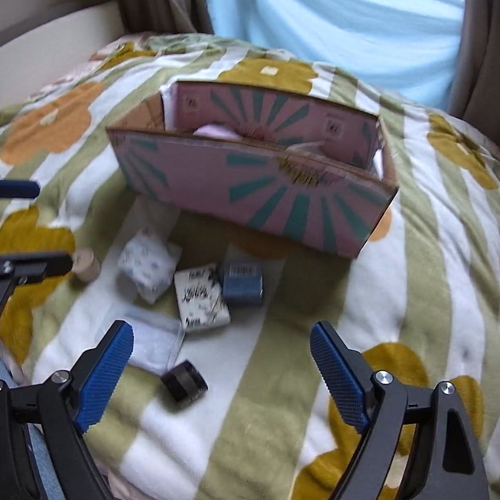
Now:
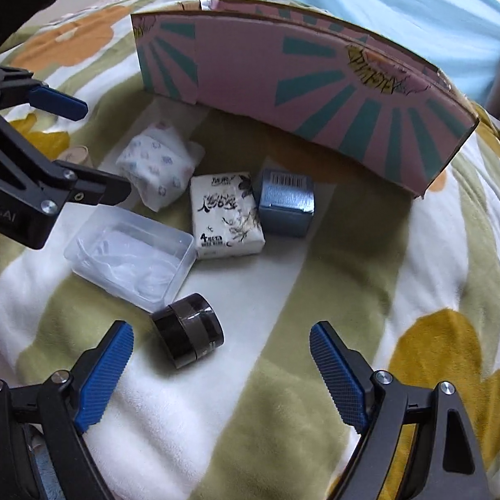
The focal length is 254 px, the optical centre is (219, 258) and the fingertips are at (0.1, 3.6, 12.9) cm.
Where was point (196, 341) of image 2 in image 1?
[189, 390]
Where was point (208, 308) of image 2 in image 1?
[194, 370]
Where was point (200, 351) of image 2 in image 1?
[193, 396]
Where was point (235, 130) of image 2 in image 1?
[203, 224]
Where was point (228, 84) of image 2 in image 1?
[191, 190]
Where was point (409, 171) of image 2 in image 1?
[343, 241]
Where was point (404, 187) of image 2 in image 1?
[341, 254]
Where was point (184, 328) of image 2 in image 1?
[181, 383]
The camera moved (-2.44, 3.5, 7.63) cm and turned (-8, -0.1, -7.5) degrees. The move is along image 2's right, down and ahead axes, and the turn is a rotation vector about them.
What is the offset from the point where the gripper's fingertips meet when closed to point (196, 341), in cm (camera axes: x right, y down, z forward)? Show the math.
In image 1: (189, 390)
Lens distortion: too large to triangulate
Depth by eye ≈ 12.5 cm
Right of the camera ≈ -1.2 cm
Down from the camera ≈ 4.3 cm
From the fingertips = (right, down, depth) - fingertips = (-1.2, 4.3, 12.5) - (0.1, 3.6, 12.9) = (-1.3, 0.7, -0.4) cm
Between the fingers? yes
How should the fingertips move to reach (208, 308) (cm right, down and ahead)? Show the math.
In image 1: (194, 370)
Lens distortion: too large to triangulate
Depth by eye ≈ 13.2 cm
Right of the camera = (x - centre x) * depth / focal length = (208 - 219) * 13.2 / 254 = -0.6 cm
Down from the camera = (y - centre y) * depth / focal length = (308 - 258) * 13.2 / 254 = 2.6 cm
From the fingertips = (right, down, depth) - fingertips = (-0.6, 2.6, 13.2) - (0.1, 3.6, 12.9) = (-0.7, -1.0, 0.3) cm
Between the fingers? maybe
